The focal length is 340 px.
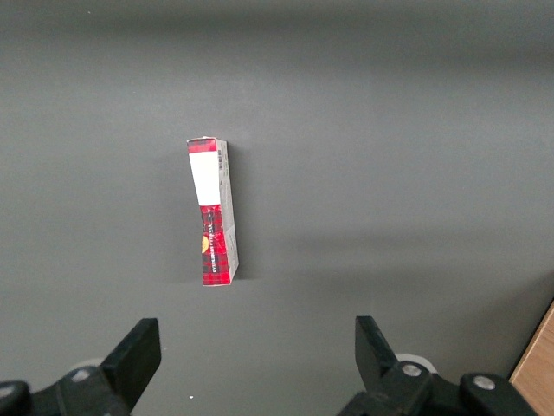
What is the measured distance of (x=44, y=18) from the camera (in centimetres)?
47.6

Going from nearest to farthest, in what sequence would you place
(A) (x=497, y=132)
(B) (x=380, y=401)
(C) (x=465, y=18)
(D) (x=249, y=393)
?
(B) (x=380, y=401)
(C) (x=465, y=18)
(A) (x=497, y=132)
(D) (x=249, y=393)

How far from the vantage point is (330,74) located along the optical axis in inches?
19.34

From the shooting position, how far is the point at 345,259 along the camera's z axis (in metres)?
0.550

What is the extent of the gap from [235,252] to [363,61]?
0.349m

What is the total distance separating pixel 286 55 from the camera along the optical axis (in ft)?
1.596

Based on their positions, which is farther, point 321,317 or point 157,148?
point 321,317

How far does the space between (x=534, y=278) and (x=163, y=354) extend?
657 millimetres

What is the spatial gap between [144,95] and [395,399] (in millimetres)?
523

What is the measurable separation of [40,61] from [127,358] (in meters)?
0.549

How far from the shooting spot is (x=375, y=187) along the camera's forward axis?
1.723ft

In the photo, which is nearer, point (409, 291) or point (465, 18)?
point (465, 18)

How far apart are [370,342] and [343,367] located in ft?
1.789

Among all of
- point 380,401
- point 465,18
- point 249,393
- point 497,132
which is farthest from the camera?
point 249,393

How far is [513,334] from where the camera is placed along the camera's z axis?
0.583 m

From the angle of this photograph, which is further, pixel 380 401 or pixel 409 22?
pixel 409 22

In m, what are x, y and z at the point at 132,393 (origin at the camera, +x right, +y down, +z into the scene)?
(-0.051, 0.063, 0.117)

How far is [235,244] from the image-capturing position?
0.538 m

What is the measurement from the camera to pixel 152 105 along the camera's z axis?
1.641 ft

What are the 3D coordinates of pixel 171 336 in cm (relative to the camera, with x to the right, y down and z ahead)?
(-18.8, 21.7, 58.6)

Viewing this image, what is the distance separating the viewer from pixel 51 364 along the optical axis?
594 mm

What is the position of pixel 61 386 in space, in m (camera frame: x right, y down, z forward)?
(-0.061, 0.049, 0.094)

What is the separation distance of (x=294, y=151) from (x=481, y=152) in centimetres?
28.8
